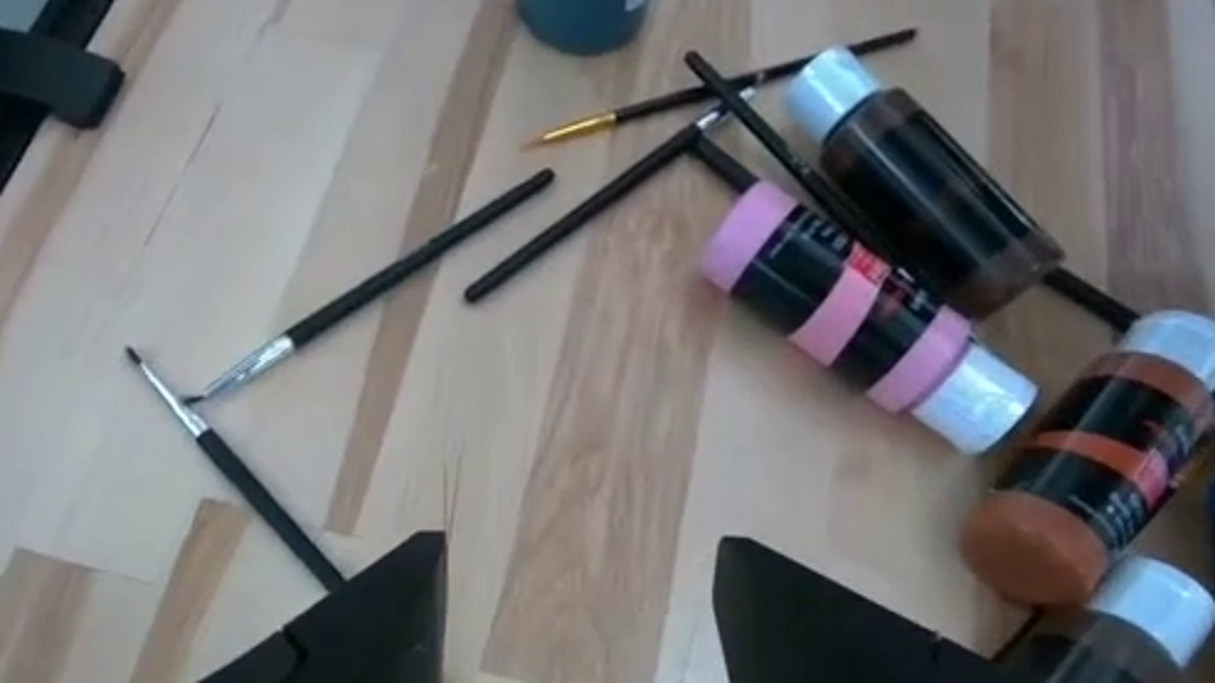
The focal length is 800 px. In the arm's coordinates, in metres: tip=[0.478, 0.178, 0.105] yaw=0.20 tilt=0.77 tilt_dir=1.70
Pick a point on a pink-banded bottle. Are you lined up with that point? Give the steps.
Pink-banded bottle: at (841, 306)
Going straight down, the gripper lands at: (519, 666)
Error right in the image: about 0.090 m
Error up in the image: about 0.096 m
Image right, in the arm's axes = (cos(yaw), sin(yaw)) = (cos(0.20), sin(0.20)) = (0.980, 0.199)
Image up, in the arm's axes = (-sin(yaw), cos(yaw)) = (-0.199, 0.980)
Move = error right * image right + error up * image up = 0.090 * (0.980, 0.199) + 0.096 * (-0.199, 0.980) = (0.069, 0.112) m
Goal = tip + move = (0.478, 0.178) + (0.069, 0.112) = (0.547, 0.290) m
Length of the move = sqrt(0.069^2 + 0.112^2) = 0.132 m
Lined up (within 0.02 m)? 0.132 >= 0.02, so no
